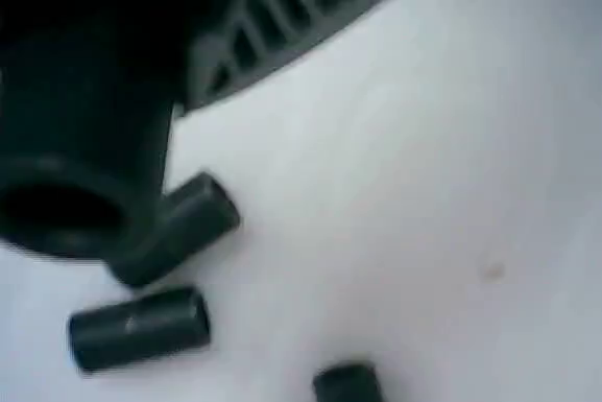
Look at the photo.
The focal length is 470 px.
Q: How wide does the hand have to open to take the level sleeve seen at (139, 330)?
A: 3.3 centimetres
